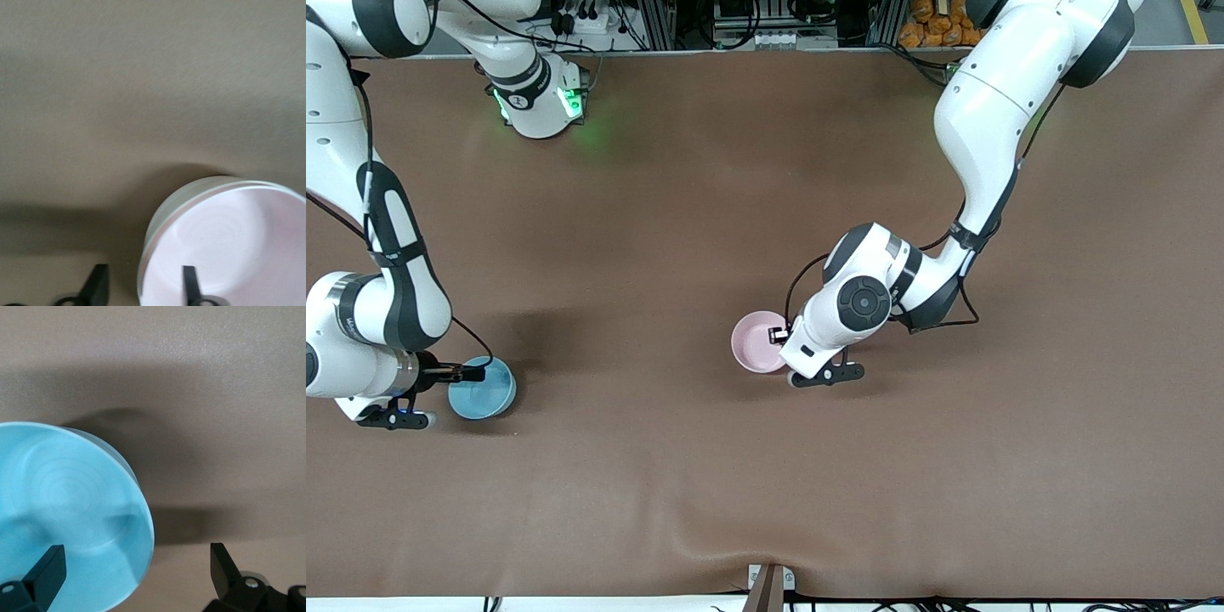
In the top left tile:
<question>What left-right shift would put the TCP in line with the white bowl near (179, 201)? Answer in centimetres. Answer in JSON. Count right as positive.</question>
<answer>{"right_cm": 2.0}</answer>
